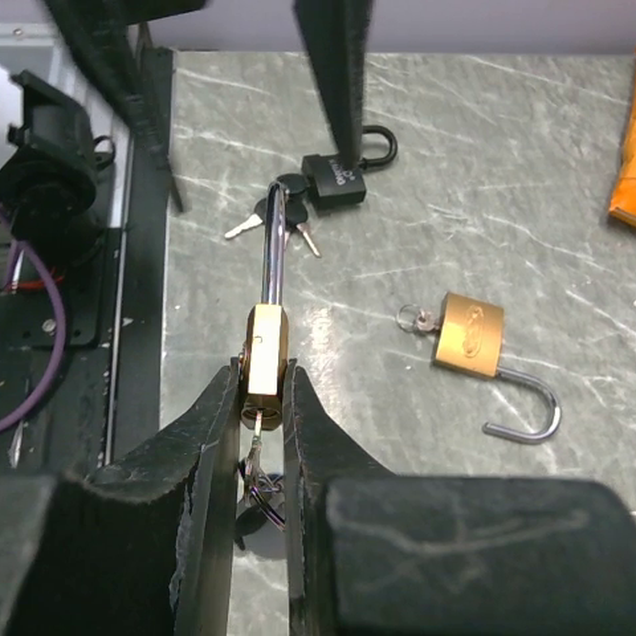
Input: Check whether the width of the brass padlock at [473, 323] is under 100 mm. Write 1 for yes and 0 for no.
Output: 1
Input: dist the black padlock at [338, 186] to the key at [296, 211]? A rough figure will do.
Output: Approximately 45 mm.
